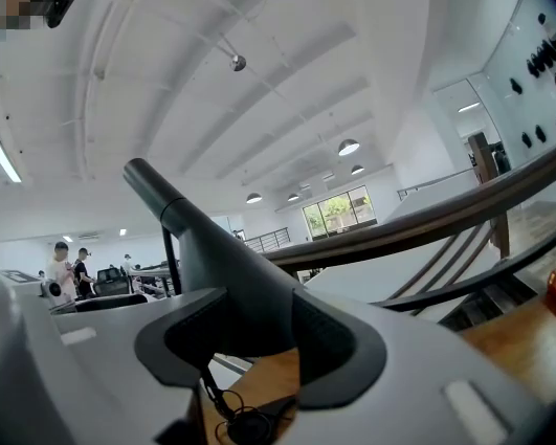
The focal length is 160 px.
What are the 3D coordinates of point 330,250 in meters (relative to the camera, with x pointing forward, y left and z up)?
(0.447, -0.150, -0.081)

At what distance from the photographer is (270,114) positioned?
10.597ft

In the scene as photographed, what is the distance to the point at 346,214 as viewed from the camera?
629.6cm

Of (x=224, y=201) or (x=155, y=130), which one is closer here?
(x=155, y=130)

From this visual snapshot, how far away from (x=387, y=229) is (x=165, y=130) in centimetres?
380.2

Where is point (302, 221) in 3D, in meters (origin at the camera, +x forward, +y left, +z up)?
(6.705, -1.023, 0.041)

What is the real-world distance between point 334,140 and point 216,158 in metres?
3.68

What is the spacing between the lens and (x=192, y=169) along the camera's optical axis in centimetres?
414.6

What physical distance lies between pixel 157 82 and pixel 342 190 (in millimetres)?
6534

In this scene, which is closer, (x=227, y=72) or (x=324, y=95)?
(x=227, y=72)

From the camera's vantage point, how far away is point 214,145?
3.54 metres

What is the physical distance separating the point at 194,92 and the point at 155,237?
15.536 feet

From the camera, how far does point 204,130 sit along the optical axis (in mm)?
3010

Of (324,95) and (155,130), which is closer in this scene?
(155,130)

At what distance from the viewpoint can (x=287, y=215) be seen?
6650 mm

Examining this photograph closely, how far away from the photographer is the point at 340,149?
3.23m

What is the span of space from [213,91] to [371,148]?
17.947ft

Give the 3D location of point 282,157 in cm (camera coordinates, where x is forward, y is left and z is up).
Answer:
(507.2, -16.9, 218.1)

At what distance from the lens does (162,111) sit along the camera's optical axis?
6.497ft

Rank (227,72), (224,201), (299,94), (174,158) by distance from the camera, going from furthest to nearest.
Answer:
1. (224,201)
2. (174,158)
3. (299,94)
4. (227,72)

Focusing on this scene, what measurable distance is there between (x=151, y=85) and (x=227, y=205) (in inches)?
169.70

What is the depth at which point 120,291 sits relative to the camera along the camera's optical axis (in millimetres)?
1548

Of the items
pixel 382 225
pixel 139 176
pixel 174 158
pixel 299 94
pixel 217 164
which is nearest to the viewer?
pixel 139 176
